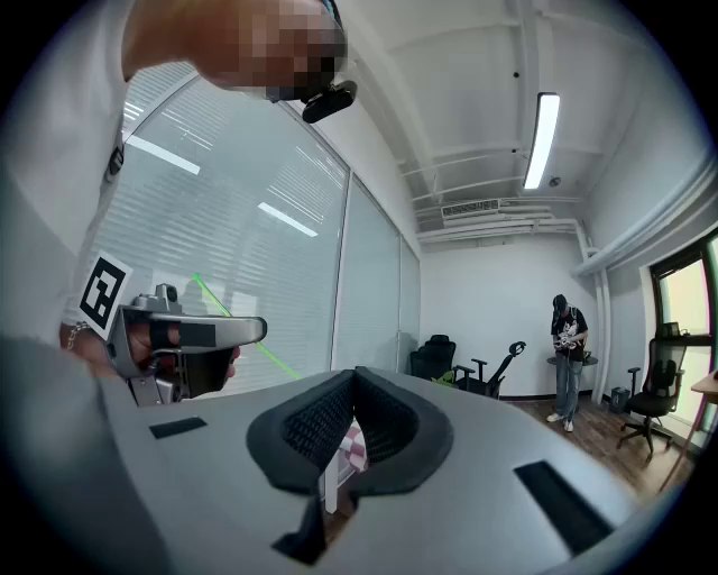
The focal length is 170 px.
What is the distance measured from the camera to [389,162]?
1.955 metres

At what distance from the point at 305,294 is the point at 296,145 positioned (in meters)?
0.823

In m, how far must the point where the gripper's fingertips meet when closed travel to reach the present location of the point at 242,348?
0.618

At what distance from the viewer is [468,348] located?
2391mm

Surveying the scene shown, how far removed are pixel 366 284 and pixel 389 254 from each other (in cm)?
61.0

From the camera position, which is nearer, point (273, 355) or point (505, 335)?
point (273, 355)

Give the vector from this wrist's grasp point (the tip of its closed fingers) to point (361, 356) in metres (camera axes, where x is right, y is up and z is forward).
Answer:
(0.032, -0.458, 1.058)

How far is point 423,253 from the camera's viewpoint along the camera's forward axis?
316.8 cm

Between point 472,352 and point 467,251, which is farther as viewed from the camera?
point 467,251

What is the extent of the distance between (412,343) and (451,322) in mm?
893

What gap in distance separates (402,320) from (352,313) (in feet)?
3.381

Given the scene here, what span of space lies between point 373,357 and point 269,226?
116.7 cm

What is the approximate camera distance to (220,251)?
482 mm

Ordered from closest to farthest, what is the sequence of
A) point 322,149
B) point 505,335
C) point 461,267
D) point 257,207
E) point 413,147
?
point 257,207, point 322,149, point 413,147, point 505,335, point 461,267

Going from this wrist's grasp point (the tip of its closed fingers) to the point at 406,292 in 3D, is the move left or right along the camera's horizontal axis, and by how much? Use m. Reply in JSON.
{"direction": "right", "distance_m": 0.632}

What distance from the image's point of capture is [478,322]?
240.1cm

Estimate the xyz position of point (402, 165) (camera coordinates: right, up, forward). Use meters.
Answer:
(0.664, 1.814, 2.216)

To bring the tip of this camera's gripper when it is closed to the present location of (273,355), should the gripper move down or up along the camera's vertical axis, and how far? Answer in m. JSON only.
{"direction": "down", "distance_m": 0.235}

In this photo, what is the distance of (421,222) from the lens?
9.842ft

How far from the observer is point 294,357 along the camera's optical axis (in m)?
0.711

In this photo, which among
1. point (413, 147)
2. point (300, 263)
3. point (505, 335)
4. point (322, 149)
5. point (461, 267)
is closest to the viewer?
point (300, 263)

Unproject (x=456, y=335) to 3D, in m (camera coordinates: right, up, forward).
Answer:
(1.628, -0.830, 2.542)

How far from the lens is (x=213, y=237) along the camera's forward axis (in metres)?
0.461

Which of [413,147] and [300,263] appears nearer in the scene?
[300,263]

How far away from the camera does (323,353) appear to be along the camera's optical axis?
861 mm

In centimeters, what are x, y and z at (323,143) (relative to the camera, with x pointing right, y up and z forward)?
(-22.9, 94.2, 91.8)

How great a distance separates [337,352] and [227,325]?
0.883m
